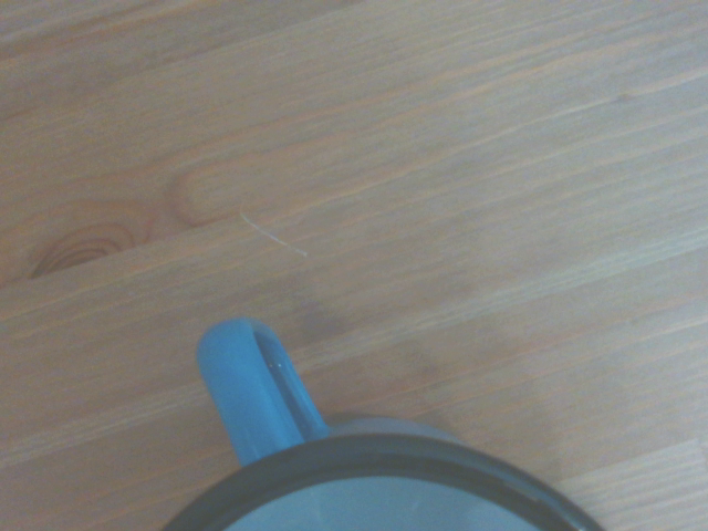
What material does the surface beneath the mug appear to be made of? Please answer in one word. Wood
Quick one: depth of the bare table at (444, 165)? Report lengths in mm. Around 186 millimetres
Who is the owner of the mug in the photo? The owner of the mug cannot be determined from the photo.
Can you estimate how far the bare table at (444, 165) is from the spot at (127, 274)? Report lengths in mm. Around 93 millimetres
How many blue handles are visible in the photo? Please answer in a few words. One blue handle.
